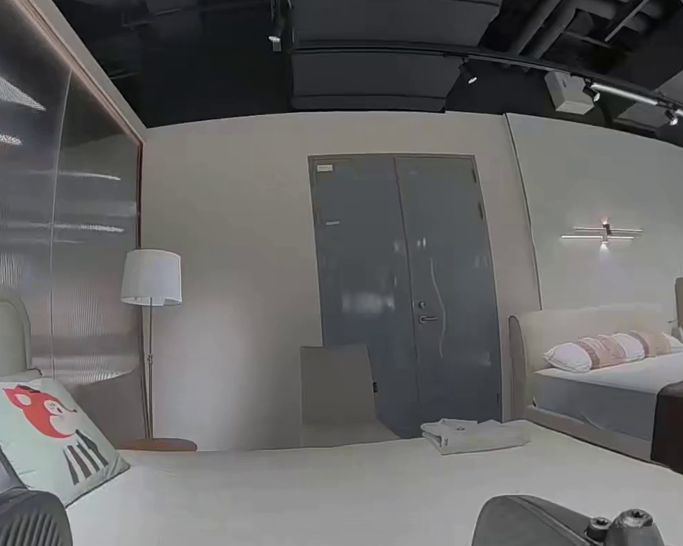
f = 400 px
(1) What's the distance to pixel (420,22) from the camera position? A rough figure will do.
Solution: It's about 2.3 metres away.
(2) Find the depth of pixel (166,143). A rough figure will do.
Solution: I'd say 3.0 metres.
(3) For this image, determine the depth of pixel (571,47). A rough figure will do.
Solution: Its depth is about 3.6 metres.
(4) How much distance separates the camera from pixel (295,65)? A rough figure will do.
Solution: Depth: 2.7 metres.
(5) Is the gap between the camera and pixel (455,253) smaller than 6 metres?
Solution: yes
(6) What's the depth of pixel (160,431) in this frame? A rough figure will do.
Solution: Maybe 2.6 metres.
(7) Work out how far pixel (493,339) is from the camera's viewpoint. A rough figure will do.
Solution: Estimated at 3.1 metres.
